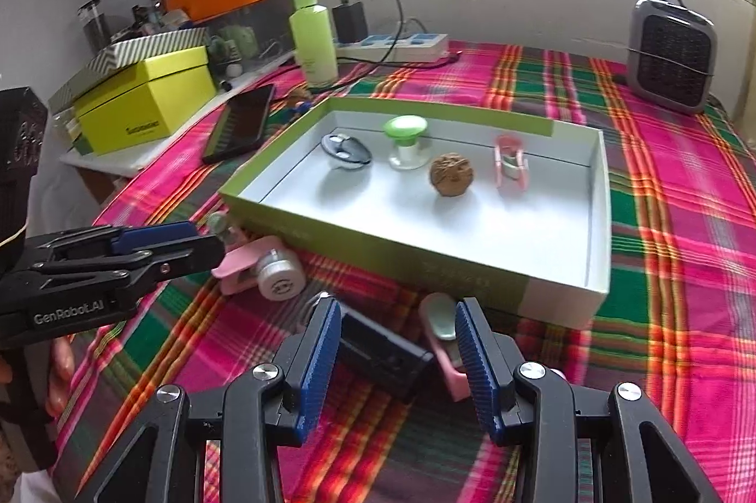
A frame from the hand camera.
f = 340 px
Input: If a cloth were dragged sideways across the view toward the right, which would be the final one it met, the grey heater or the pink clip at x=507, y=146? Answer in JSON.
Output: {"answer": "the grey heater"}
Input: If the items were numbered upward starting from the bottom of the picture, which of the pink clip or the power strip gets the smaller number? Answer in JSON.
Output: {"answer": "the pink clip"}
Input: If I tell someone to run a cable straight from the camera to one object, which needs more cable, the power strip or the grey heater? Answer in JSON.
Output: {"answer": "the power strip"}
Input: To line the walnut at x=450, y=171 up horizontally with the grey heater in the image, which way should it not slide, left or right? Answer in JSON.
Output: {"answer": "left"}
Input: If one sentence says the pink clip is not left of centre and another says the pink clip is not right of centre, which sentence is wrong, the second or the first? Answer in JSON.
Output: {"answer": "the second"}
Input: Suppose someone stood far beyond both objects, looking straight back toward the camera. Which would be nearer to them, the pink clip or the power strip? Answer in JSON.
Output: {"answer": "the power strip"}
